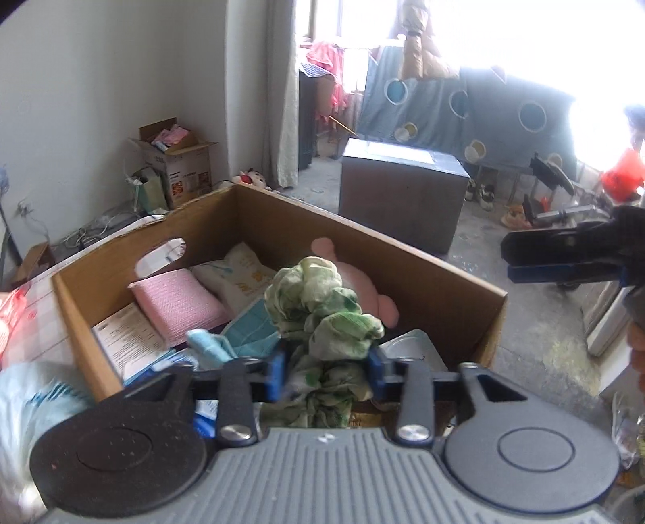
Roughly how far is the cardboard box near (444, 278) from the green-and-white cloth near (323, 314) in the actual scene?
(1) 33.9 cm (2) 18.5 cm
(2) 18.5 cm
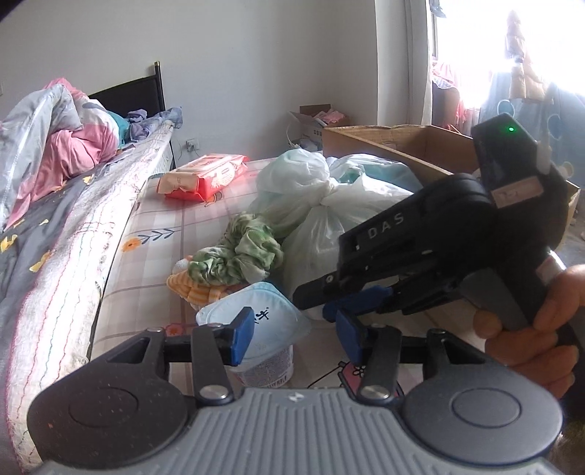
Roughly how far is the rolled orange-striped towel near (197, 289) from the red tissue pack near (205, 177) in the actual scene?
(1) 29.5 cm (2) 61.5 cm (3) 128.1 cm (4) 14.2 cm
(1) 29.5 cm
